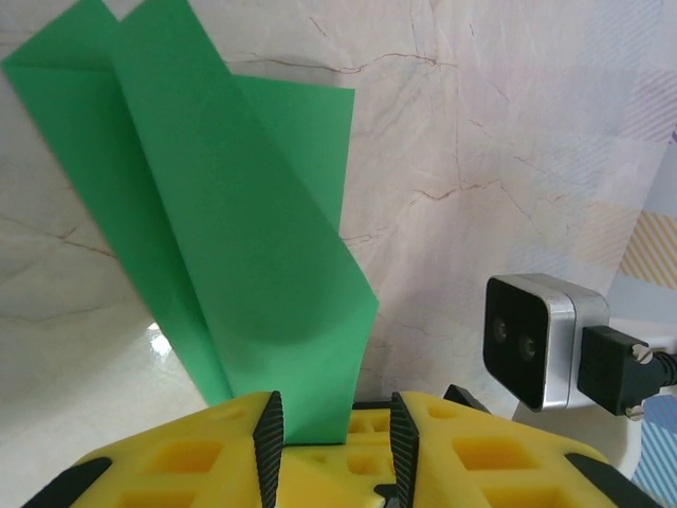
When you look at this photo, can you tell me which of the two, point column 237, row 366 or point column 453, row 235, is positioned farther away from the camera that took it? Point column 453, row 235.
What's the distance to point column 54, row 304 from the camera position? 84 mm.
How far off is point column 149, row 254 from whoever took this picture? 93 mm.
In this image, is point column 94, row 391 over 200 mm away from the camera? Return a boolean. False
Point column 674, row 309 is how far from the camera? 525 mm.
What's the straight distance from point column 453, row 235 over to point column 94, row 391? 151 mm.
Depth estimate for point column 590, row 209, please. 335 mm.
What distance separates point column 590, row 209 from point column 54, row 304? 369 mm.
